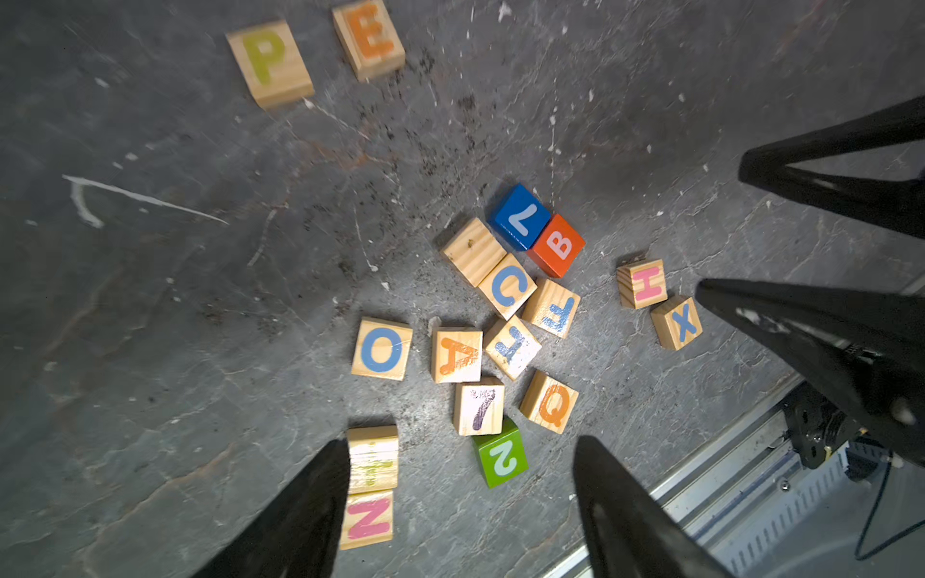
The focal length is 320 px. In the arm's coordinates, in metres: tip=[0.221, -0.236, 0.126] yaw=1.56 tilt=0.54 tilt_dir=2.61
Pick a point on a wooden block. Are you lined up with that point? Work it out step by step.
Wooden block: pixel (265, 49)
Where the gripper would land: (410, 361)
Gap right in the image ≈ -0.075 m
Gap up in the image ≈ 0.159 m
Image right, in the arm's axes = (cos(yaw), sin(yaw)) = (cos(1.56), sin(1.56)) = (0.011, 1.000)
Image up, in the arm's axes = (-sin(yaw), cos(yaw)) = (-1.000, 0.011)
Move = gap right × image right + gap up × image up = -0.075 × (0.011, 1.000) + 0.159 × (-1.000, 0.011) = (-0.160, -0.073) m
Goal = tip + move = (0.221, -0.236) + (-0.160, -0.073) = (0.061, -0.309) m
Length of the move = √((-0.160)² + (-0.073)²) = 0.176 m
Lined up (within 0.02 m)? 0.176 ≥ 0.02, so no
